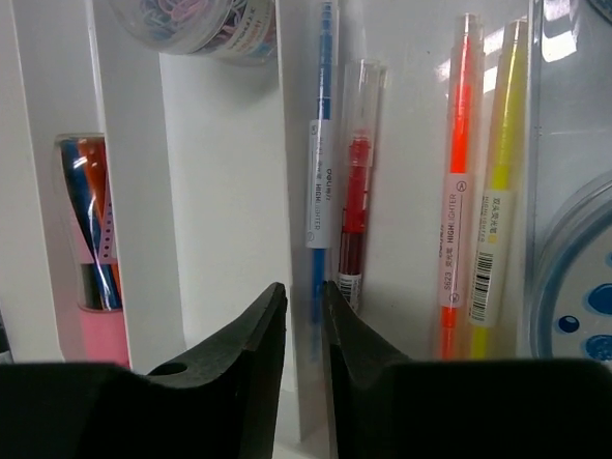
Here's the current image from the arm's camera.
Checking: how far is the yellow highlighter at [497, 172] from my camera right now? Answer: 13.4 cm.
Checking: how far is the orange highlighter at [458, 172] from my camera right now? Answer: 14.1 cm.
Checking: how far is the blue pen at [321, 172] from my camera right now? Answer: 15.9 cm.
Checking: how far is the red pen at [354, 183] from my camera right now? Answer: 16.2 cm.
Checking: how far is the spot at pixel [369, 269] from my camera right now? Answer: 16.9 cm.
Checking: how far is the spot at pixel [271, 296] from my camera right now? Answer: 12.4 cm.
